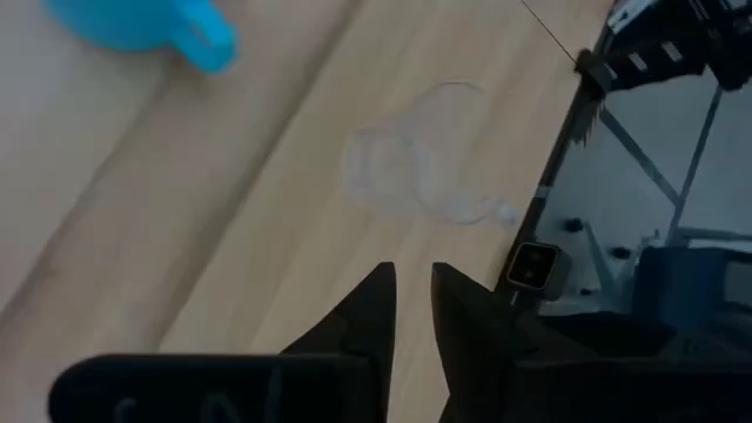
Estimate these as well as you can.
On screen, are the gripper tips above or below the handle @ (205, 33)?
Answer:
Below.
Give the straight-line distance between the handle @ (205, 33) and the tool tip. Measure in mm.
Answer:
166
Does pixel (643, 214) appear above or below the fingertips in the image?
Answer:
Above.
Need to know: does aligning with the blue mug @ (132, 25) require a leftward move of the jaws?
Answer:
Yep.
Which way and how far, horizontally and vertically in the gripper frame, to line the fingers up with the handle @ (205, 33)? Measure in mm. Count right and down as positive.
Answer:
[-97, -76]
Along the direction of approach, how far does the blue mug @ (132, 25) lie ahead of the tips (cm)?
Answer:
11.9
